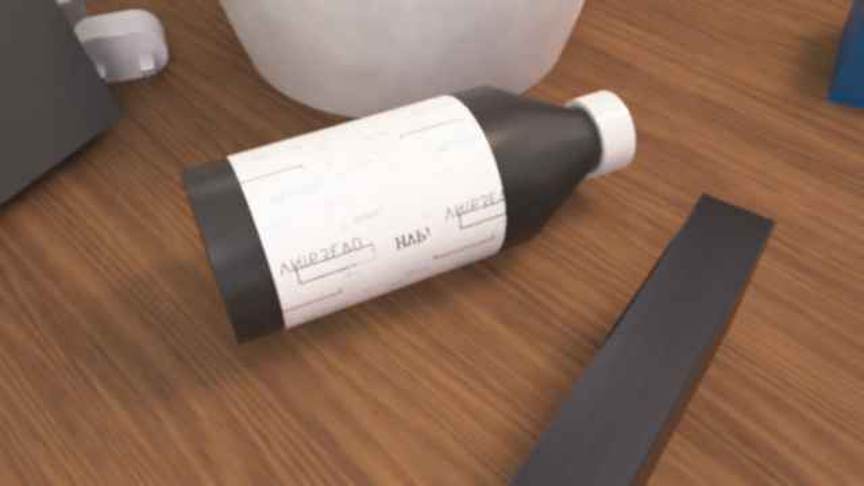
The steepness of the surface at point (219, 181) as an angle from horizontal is 0 deg.
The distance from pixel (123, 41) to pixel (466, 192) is 8.2 inches.
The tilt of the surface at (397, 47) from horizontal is 79 deg.
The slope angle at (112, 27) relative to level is 1 deg.
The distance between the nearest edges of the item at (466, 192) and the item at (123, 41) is 4.8 inches.
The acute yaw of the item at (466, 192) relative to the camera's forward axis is 65 deg.
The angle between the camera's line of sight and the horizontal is 45 deg.
